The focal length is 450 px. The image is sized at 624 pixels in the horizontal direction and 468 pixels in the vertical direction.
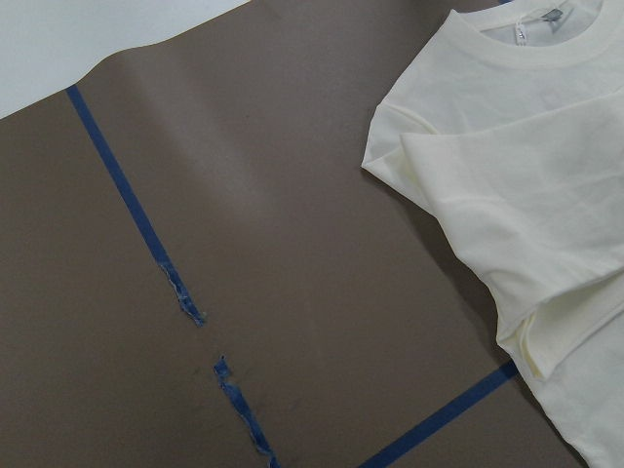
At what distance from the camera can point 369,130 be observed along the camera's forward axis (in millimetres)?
392

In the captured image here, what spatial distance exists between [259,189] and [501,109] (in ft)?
0.727

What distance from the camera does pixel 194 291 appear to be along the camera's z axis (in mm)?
345

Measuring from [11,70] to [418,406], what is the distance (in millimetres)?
598

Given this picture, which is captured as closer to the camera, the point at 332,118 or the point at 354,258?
the point at 354,258

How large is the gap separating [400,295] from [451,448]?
10.8cm

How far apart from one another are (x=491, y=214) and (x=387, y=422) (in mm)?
175

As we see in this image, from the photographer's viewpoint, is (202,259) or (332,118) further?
(332,118)

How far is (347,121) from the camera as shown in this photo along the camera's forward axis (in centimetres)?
39.6

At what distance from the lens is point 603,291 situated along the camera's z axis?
13.22 inches

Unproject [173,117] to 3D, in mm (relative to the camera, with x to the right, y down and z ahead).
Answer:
(-123, -105, 399)

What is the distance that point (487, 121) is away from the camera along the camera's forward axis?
392 mm

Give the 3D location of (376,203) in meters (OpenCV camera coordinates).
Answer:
(0.052, -0.027, 0.369)

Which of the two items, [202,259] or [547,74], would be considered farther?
[547,74]

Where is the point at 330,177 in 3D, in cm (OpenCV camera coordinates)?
(1.5, -4.9, 37.7)

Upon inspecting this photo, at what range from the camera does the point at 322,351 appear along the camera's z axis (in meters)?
0.328

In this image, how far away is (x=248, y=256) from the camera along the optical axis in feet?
1.160

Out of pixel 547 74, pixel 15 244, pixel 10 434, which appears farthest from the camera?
pixel 547 74

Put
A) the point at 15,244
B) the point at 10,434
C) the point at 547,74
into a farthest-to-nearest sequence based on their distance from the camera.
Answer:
the point at 547,74 → the point at 15,244 → the point at 10,434

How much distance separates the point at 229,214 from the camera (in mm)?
366

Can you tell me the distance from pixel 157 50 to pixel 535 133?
1.142ft

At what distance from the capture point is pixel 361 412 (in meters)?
0.313

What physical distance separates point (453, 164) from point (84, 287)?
1.009 feet
